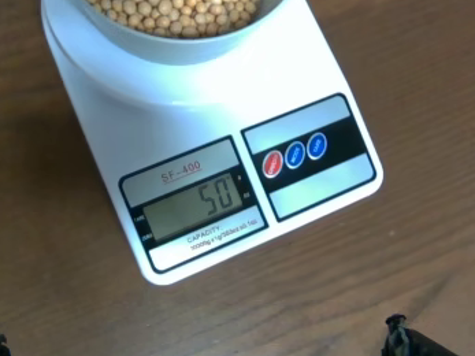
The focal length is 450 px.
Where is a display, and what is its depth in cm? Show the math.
Position in the image: (208, 200)
Edge pixels: (150, 225), (235, 189)
Apparent size = √((235 − 150)² + (225 − 189)²) = 92 px
True size ≈ 5.1 cm
Depth = focal length × true size ÷ apparent size = 450 × 5.1 ÷ 92 = 24.9 cm
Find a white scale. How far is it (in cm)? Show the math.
Position in the image: (229, 140)
Edge pixels: (83, 131), (321, 32)
Apparent size = √((321 − 83)² + (131 − 32)²) = 258 px
True size ≈ 15.1 cm
Depth = focal length × true size ÷ apparent size = 450 × 15.1 ÷ 258 = 26.3 cm
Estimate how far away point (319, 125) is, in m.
0.256
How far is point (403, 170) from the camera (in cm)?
27.9
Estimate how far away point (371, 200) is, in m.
0.272
